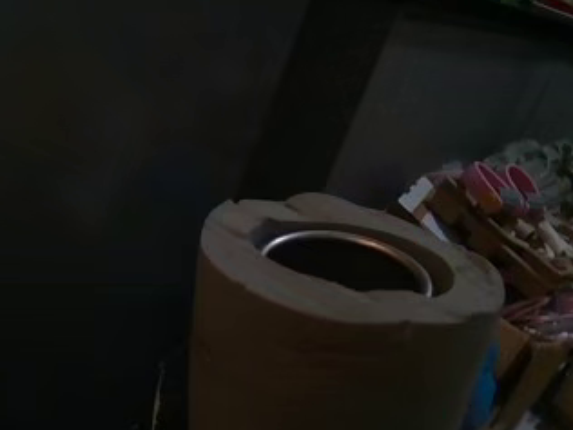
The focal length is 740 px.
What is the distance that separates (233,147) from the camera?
941 millimetres

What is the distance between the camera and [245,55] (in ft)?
2.807

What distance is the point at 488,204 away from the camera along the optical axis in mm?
1367

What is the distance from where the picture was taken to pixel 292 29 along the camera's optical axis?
36.22 inches

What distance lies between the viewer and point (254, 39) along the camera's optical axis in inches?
33.73

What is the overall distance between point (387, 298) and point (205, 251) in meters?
0.016

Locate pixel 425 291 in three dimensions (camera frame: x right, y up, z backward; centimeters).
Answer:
(1.3, -0.7, -7.2)

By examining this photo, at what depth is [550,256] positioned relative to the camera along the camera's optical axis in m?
1.361

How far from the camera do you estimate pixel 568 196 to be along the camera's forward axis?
1.854 meters

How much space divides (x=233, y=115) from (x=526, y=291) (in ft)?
2.309

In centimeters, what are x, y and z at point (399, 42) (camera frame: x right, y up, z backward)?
(17.0, 26.1, -113.4)

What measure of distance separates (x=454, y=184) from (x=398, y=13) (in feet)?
1.425

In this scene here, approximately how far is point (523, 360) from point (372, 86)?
0.521 metres

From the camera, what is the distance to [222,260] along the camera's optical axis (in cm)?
6.3

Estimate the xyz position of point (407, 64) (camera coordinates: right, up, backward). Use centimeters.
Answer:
(19.2, 24.3, -120.8)

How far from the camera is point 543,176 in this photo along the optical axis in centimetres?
184.1

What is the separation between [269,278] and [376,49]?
1.075 m
